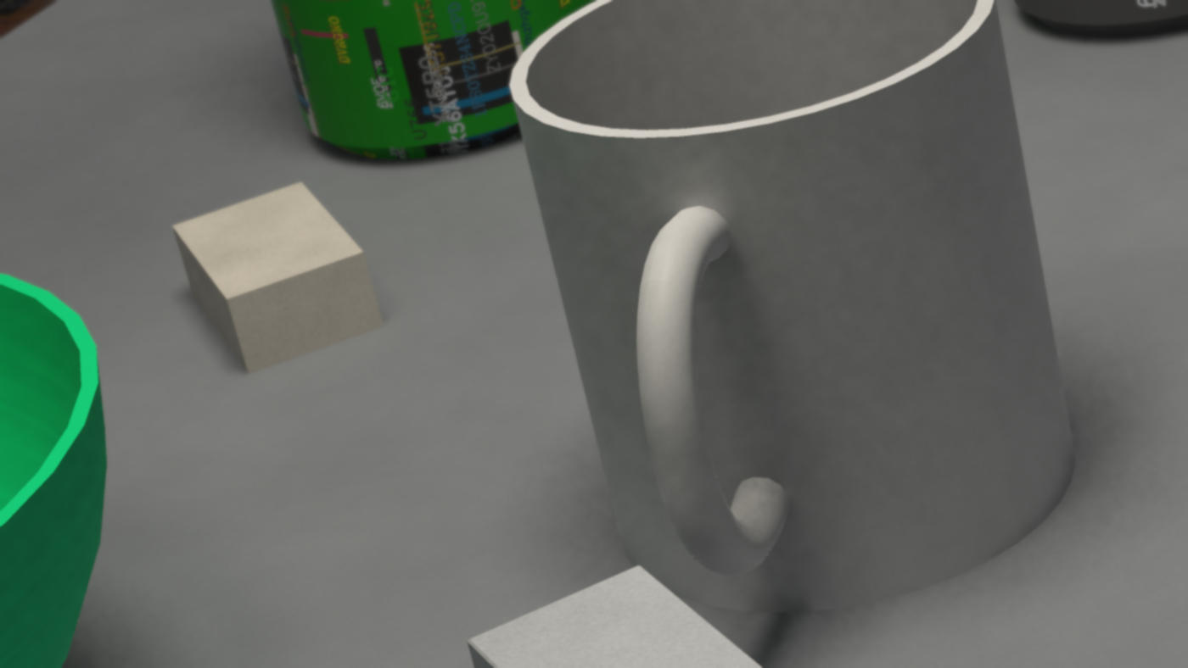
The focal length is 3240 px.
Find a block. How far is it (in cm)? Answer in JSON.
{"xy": [277, 277], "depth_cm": 72.9}
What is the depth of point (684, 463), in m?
0.54
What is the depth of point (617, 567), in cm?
61.6
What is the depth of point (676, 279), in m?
0.53
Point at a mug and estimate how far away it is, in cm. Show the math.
Location: (800, 290)
Endpoints: (570, 330), (1038, 249)
Apparent span = √((1038 - 570)² + (330 - 249)²) = 475 px
Physical span ≈ 8.6 cm
Depth = focal length · physical span / apparent span = 3240 · 8.6 / 475 = 58.7 cm
